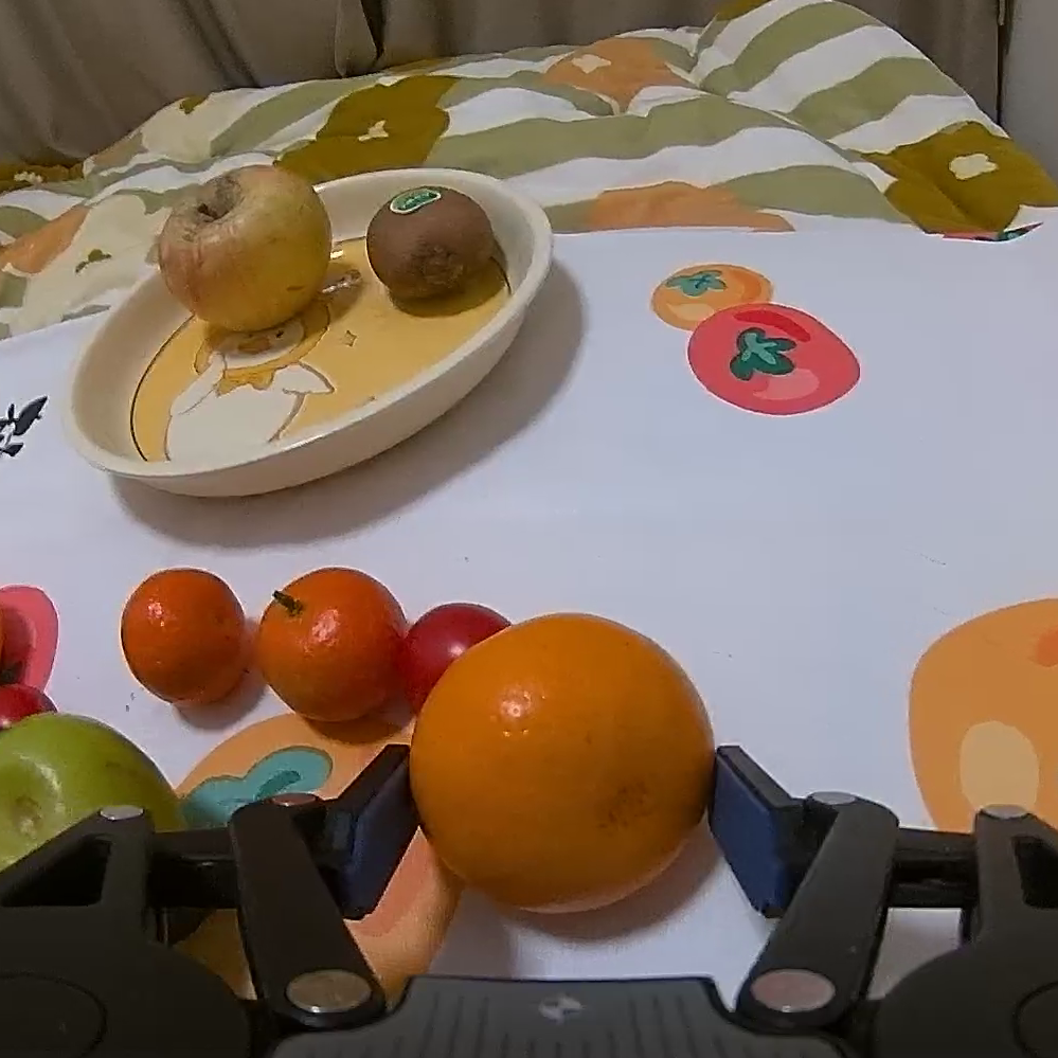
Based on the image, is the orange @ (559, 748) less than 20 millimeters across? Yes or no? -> no
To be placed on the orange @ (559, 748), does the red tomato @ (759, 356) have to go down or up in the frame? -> down
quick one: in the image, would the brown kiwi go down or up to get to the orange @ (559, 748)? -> down
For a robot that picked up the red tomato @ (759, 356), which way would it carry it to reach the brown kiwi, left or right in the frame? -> left
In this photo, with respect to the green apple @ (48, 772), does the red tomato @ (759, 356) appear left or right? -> right
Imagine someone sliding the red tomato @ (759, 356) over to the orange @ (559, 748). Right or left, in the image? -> left
